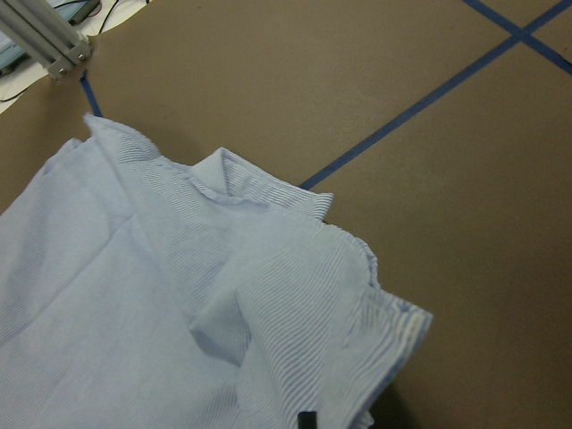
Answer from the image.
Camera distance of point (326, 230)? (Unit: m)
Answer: Point (326, 230) sits 0.257 m from the camera.
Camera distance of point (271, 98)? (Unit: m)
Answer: Point (271, 98) sits 0.440 m from the camera.
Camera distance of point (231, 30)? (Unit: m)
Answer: Point (231, 30) sits 0.505 m from the camera.
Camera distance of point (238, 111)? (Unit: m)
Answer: Point (238, 111) sits 0.449 m from the camera.
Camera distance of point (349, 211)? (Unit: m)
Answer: Point (349, 211) sits 0.358 m from the camera.
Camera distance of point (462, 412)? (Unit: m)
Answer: Point (462, 412) sits 0.275 m from the camera.
